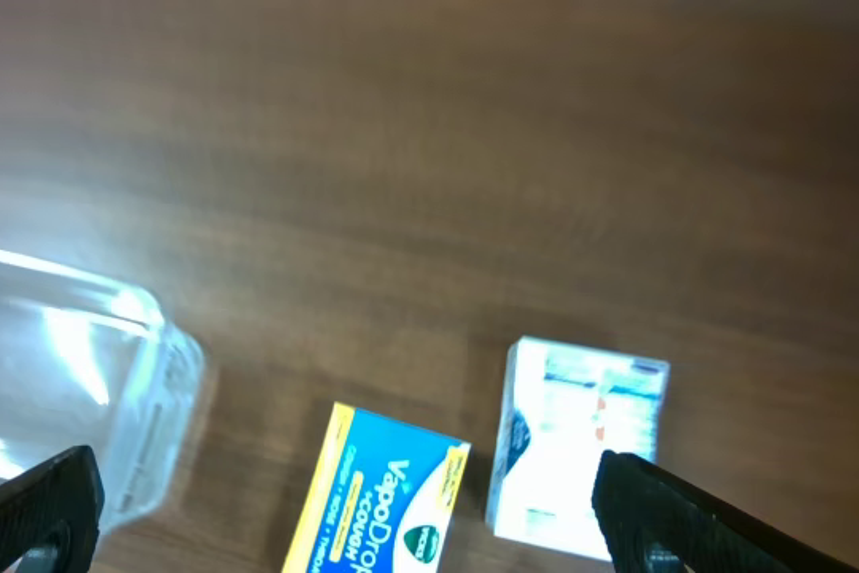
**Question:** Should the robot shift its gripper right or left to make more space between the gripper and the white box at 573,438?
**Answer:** left

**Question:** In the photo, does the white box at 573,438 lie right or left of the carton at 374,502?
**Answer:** right

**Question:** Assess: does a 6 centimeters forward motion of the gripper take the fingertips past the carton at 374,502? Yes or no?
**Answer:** No

